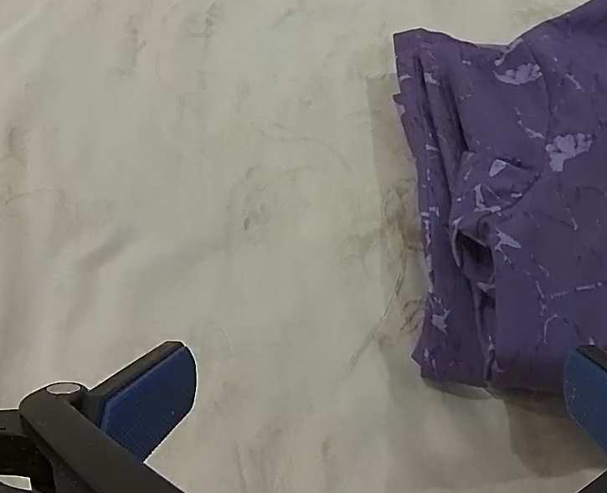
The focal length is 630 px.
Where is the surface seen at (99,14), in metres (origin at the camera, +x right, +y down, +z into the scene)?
(-0.172, -0.185, 0.468)

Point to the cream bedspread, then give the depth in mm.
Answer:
(136, 27), 457 mm

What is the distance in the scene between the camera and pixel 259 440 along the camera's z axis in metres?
0.312

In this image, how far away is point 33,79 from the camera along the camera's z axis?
431mm

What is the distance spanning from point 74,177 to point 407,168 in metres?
0.214

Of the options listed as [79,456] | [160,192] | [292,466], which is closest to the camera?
[79,456]

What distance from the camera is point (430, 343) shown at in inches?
12.33

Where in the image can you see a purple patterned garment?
(599, 195)

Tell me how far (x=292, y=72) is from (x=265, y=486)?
0.273m

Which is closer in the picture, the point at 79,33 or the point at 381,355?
the point at 381,355

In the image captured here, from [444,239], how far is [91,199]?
218mm

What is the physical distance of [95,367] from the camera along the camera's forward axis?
328mm

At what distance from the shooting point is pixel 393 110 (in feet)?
1.319

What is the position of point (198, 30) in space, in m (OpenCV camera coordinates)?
(-0.084, -0.163, 0.453)

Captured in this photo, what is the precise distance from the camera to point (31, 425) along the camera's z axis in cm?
8.8

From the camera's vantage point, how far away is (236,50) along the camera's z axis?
1.441ft

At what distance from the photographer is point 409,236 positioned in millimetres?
358

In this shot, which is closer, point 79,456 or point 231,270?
point 79,456

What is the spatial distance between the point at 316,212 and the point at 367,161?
48 mm
